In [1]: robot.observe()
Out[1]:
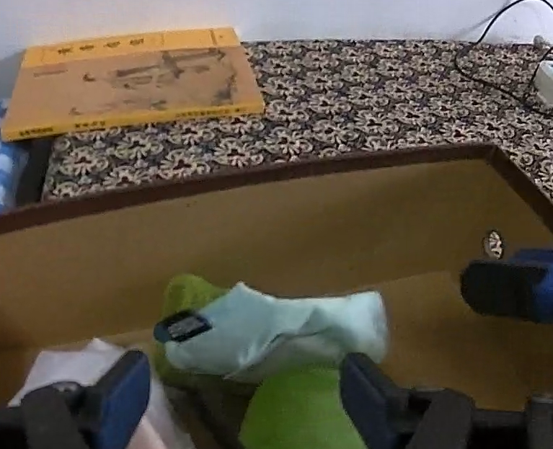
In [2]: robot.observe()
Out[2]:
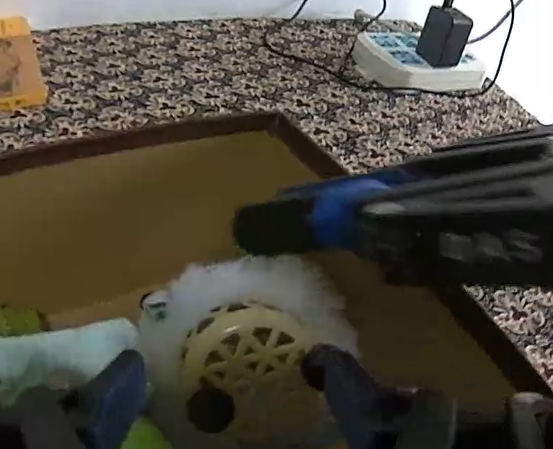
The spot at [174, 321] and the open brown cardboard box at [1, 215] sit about 0.092 meters from each other.
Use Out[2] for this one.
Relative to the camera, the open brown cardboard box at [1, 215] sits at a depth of 0.219 meters.
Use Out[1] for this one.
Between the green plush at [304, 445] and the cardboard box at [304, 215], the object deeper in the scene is the cardboard box.
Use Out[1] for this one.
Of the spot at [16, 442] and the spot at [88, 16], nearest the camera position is the spot at [16, 442].
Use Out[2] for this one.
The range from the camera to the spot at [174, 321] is 0.216 meters.
